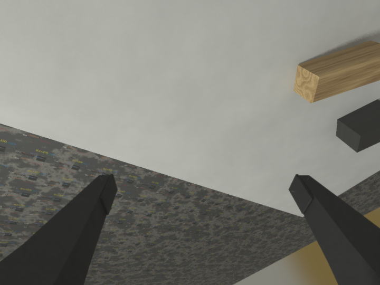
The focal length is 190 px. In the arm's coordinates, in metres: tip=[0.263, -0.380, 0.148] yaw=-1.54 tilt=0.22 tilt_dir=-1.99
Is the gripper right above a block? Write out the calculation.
Block: at (338, 71)
Where the gripper would land: (169, 79)
Error right in the picture: about 0.154 m
Error up in the picture: about 0.010 m
Picture right, in the arm's axes = (cos(yaw), sin(yaw)) = (cos(-1.54), sin(-1.54)) = (0.031, -1.000)
Picture up, in the arm's axes = (-sin(yaw), cos(yaw)) = (1.000, 0.031)
Move = error right * picture right + error up * picture up = 0.154 * (0.031, -1.000) + 0.010 * (1.000, 0.031) = (0.015, -0.154) m
Target = tip + move = (0.263, -0.380) + (0.015, -0.154) = (0.278, -0.534) m
Length of the move = sqrt(0.015^2 + (-0.154)^2) = 0.155 m
Lined up (within 0.02 m)? 0.155 >= 0.02, so no
